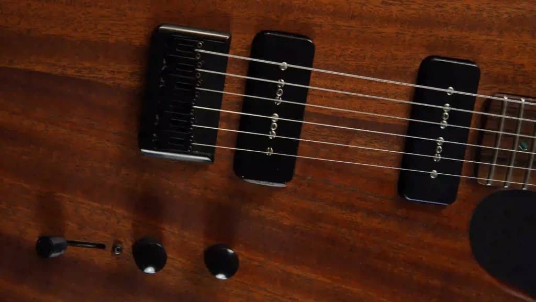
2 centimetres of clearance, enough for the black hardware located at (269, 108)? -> No.
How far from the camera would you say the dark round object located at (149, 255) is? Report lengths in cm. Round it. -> Roughly 41 centimetres.
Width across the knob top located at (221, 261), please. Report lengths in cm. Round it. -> Roughly 2 centimetres.
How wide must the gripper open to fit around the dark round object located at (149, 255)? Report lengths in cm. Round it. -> Roughly 2 centimetres.
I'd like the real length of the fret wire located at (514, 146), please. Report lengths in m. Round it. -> Roughly 0.05 metres.
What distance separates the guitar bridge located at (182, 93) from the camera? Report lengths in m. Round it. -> Roughly 0.40 metres.
